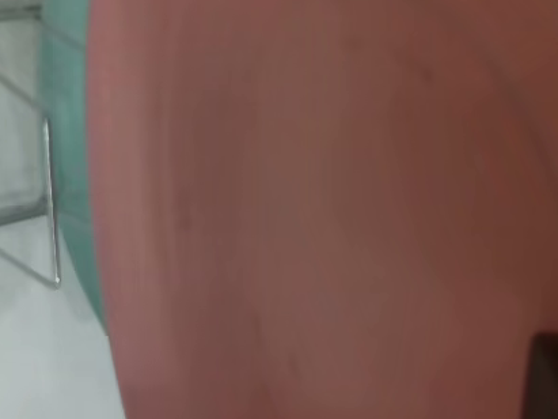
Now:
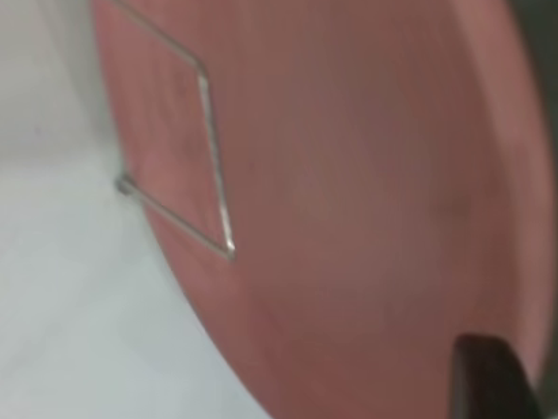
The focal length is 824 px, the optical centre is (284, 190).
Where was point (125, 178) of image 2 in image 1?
out of view
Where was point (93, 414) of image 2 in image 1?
out of view
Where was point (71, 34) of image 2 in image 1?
out of view
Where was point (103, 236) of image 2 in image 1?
out of view
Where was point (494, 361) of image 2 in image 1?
on the gripper
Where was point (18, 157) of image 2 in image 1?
out of view
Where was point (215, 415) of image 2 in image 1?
out of view
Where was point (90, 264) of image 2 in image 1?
out of view
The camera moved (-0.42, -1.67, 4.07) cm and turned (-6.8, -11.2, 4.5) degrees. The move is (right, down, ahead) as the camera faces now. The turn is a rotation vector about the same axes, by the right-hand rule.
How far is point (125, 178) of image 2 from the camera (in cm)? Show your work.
Same point in image 1: out of view, so can't triangulate
Depth by eye ~ 32.4 cm
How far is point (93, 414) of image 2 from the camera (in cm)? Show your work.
Same point in image 1: out of view, so can't triangulate
Depth by eye ~ 35.3 cm
